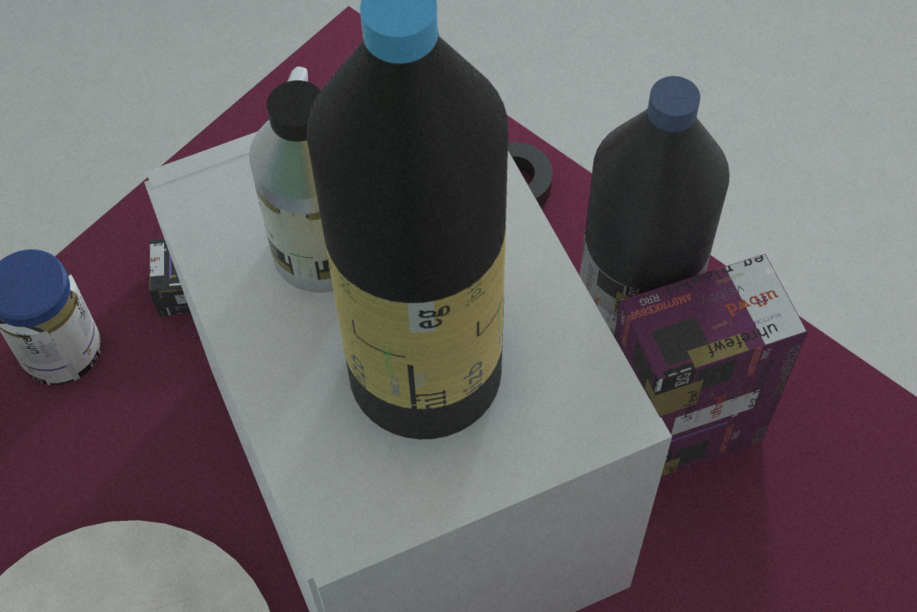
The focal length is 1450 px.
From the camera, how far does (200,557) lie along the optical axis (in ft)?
3.392

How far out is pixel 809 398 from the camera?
1110 millimetres

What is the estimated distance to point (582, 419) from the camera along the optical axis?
0.817 meters

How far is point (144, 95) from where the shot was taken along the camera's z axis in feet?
7.968

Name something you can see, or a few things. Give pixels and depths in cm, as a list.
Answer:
- bottle [653,200]: 90.2 cm

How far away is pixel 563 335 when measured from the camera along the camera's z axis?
84.4 cm

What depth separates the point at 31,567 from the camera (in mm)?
1030

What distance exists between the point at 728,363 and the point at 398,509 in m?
0.264

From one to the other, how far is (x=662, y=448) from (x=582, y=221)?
400mm

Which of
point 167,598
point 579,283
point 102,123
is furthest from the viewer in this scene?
point 102,123

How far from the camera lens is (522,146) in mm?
1205

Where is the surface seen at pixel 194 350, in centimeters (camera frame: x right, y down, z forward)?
(-20.7, 3.5, 113.7)

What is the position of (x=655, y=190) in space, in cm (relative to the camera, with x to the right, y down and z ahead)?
(12.2, -7.2, 89.8)

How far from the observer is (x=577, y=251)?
1.177 meters

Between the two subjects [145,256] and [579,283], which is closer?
[579,283]

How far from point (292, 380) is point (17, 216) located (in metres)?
1.612

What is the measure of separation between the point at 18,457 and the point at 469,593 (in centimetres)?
40.0

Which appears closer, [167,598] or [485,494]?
[485,494]
